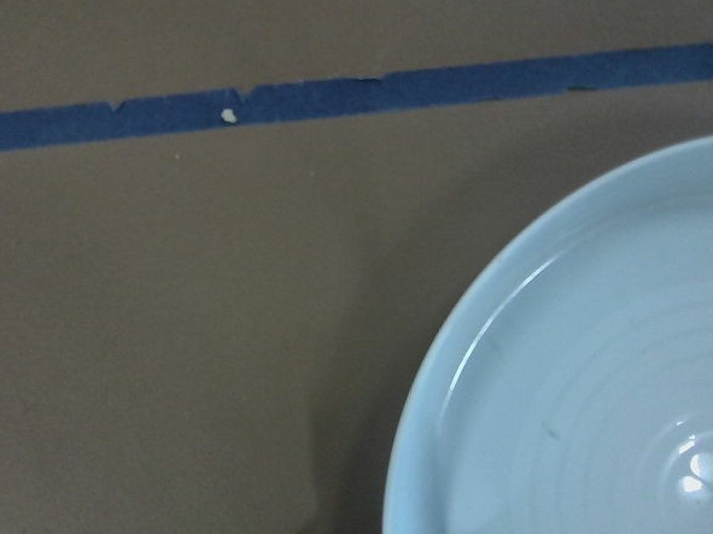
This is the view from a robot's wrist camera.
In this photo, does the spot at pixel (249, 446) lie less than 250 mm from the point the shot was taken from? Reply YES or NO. YES
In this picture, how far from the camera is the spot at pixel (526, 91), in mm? The camera is 149 mm from the spot at pixel (526, 91).
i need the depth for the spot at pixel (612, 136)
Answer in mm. 151 mm from the camera.
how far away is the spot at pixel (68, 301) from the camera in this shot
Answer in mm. The depth is 145 mm.
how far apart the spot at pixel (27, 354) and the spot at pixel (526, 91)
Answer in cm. Roughly 14.8 cm.
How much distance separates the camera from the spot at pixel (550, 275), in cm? Depth: 14.2 cm.
